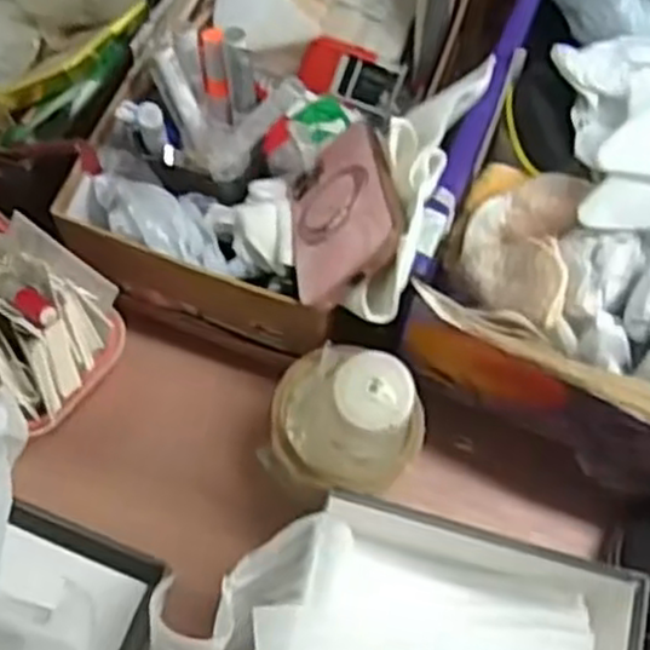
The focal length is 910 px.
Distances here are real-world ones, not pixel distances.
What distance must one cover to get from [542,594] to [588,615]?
26mm

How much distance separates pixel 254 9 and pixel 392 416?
379 mm

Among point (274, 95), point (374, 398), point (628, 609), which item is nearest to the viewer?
point (374, 398)

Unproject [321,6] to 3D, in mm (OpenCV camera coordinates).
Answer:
(-3, -238, 669)

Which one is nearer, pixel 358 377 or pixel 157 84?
pixel 358 377

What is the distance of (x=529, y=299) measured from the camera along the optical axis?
0.508 meters

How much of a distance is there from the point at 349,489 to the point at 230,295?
14.8 centimetres

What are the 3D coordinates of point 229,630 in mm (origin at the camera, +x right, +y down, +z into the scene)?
(-52, 164, 489)

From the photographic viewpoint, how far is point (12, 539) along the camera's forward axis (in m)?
0.570

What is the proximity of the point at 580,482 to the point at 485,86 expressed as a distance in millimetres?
270

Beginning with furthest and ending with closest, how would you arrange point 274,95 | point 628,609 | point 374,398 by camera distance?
point 274,95 > point 628,609 > point 374,398

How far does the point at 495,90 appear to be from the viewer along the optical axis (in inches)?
21.27

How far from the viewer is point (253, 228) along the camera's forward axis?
57.1 centimetres

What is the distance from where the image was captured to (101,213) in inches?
23.19

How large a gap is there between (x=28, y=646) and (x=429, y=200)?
323mm

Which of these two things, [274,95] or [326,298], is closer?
[326,298]

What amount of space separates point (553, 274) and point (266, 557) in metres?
0.222

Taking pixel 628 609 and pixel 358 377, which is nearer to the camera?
pixel 358 377

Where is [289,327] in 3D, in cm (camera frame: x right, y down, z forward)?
(-2.2, 0.1, 57.4)

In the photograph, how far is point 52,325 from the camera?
536 mm

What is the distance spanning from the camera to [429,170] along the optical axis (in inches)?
20.40

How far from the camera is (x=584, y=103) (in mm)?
547

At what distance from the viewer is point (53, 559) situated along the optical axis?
0.572 m
